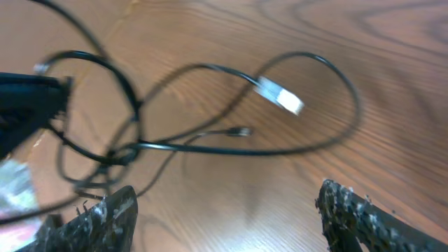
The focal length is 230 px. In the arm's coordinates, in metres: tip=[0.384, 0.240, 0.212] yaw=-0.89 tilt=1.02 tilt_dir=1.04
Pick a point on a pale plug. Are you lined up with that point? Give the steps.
Pale plug: at (281, 99)
Going straight down, the gripper lands at: (314, 234)
Gap right in the picture ≈ -0.014 m
Gap up in the picture ≈ 0.186 m
Picture right, in the arm's axes = (cos(yaw), sin(yaw)) = (cos(-0.89), sin(-0.89)) = (0.629, -0.777)
Picture up, in the arm's axes = (-sin(yaw), cos(yaw)) = (0.777, 0.629)
Move = gap right × picture right + gap up × picture up = -0.014 × (0.629, -0.777) + 0.186 × (0.777, 0.629) = (0.136, 0.128) m
Target = tip + move = (0.384, 0.240) + (0.136, 0.128) = (0.520, 0.368) m
Distance to move = √(0.136² + 0.128²) = 0.187 m
Lined up (within 0.02 m)? 0.187 ≥ 0.02, so no
